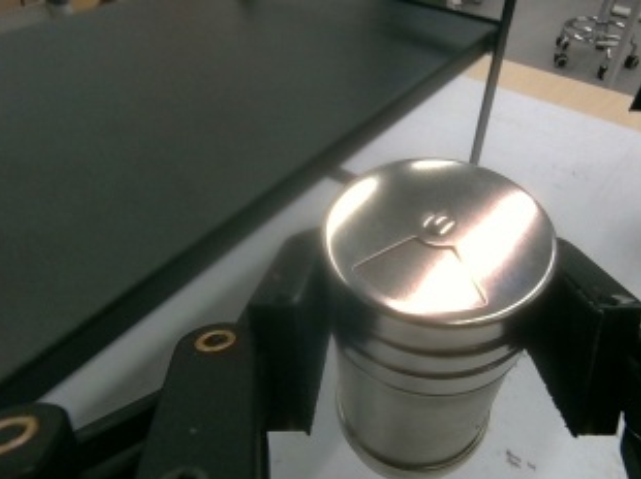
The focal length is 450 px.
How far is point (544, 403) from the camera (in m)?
0.253
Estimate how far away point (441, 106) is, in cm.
48.4
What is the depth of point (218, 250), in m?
0.139
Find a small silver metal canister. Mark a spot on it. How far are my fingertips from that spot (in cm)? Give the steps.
Where the fingertips would meet: pixel (417, 278), depth ≈ 11.4 cm
Small silver metal canister: pixel (441, 234), depth ≈ 6.9 cm
Ahead = object depth - fingertip depth = 6.9 - 11.4 = -4.5 cm
Right of the fingertips ≈ 0.0 cm
Down from the fingertips ≈ -1.0 cm
Total distance = √(ahead² + right² + down²) = √((-4.5)² + 0.0² + (-1.0)²) = 4.6 cm
